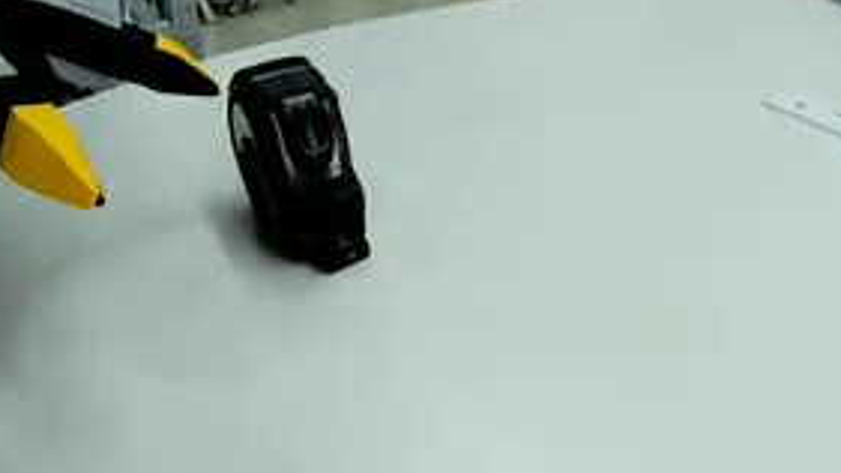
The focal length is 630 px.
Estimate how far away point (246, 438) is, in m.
0.203
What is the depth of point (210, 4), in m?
3.454
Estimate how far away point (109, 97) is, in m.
0.536
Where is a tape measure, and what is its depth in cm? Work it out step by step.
Location: (300, 154)
Edges: (267, 61), (325, 268)
Size in the image = sqrt((325 - 267)^2 + (268 - 61)^2) = 215 px
Real size ≈ 10.4 cm
Depth = focal length * real size / size in the image = 630 * 10.4 / 215 = 30.5 cm
